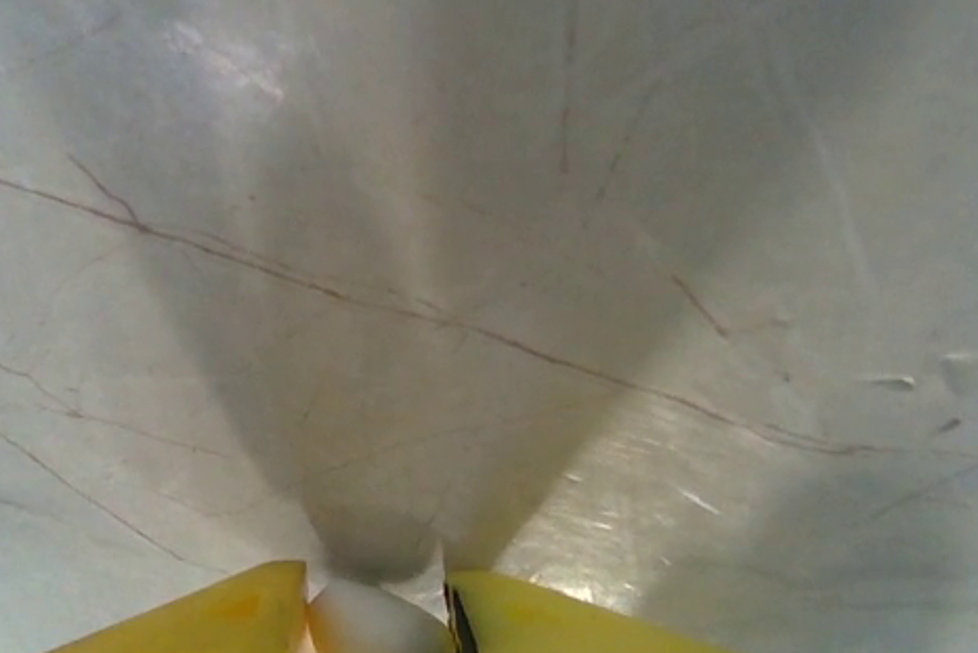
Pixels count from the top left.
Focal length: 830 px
Q: how far are the fingertips from the whitish earbud (m)?
Answer: 0.008
